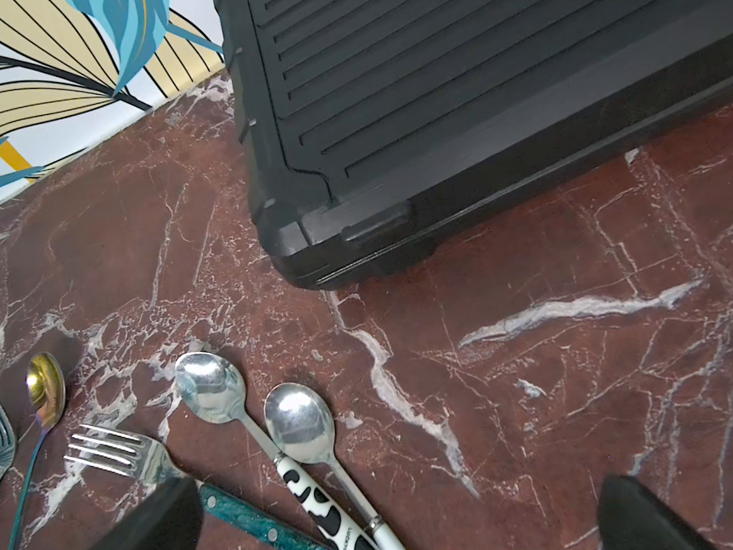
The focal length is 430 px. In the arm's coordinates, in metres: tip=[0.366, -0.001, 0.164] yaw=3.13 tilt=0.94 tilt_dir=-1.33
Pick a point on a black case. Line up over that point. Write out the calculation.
Black case: pixel (433, 91)
Spot straight below the gripper: (489, 480)
Gap right in the image ≈ -0.004 m
Gap up in the image ≈ 0.175 m
Image right, in the arm's axes = (cos(yaw), sin(yaw)) = (cos(3.13), sin(3.13)) = (-1.000, 0.012)
Image up, in the arm's axes = (-sin(yaw), cos(yaw)) = (-0.012, -1.000)
Move = gap right × image right + gap up × image up = -0.004 × (-1.000, 0.012) + 0.175 × (-0.012, -1.000) = (0.002, -0.175) m
Goal = tip + move = (0.366, -0.001) + (0.002, -0.175) = (0.368, -0.176) m
Length of the move = √(0.002² + (-0.175)²) = 0.175 m
Lined up before the move (within 0.02 m)? 0.175 ≥ 0.02, so no
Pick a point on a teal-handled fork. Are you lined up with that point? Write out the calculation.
Teal-handled fork: pixel (125, 454)
Spot straight below the gripper: (489, 480)
Gap right in the image ≈ -0.252 m
Gap up in the image ≈ 0.011 m
Image right, in the arm's axes = (cos(yaw), sin(yaw)) = (cos(3.13), sin(3.13)) = (-1.000, 0.012)
Image up, in the arm's axes = (-sin(yaw), cos(yaw)) = (-0.012, -1.000)
Move = gap right × image right + gap up × image up = -0.252 × (-1.000, 0.012) + 0.011 × (-0.012, -1.000) = (0.252, -0.014) m
Goal = tip + move = (0.366, -0.001) + (0.252, -0.014) = (0.618, -0.015) m
Length of the move = √(0.252² + (-0.014)²) = 0.252 m
Lined up (within 0.02 m)? 0.252 ≥ 0.02, so no
